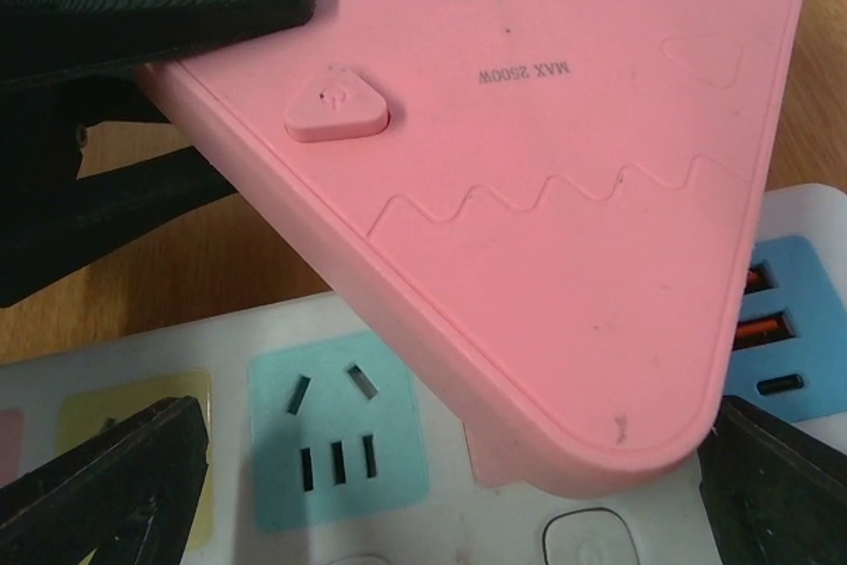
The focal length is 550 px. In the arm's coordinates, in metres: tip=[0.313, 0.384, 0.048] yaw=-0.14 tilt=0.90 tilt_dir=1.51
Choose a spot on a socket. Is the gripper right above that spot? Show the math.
Socket: pixel (338, 443)
Spot straight below the gripper: (448, 428)
Offset right in the picture ~ -0.023 m
Offset up in the picture ~ -0.001 m
Picture right, in the arm's axes = (cos(yaw), sin(yaw)) = (cos(-0.14), sin(-0.14)) = (0.990, -0.140)
Picture up, in the arm's axes = (-sin(yaw), cos(yaw)) = (0.140, 0.990)
Move = offset right * picture right + offset up * picture up = -0.023 * (0.990, -0.140) + (-0.001) * (0.140, 0.990) = (-0.023, 0.002) m
Target = tip + move = (0.313, 0.384) + (-0.023, 0.002) = (0.290, 0.386) m
Length of the move = sqrt((-0.023)**2 + 0.002**2) = 0.023 m
Lined up (within 0.02 m)? 0.023 >= 0.02, so no
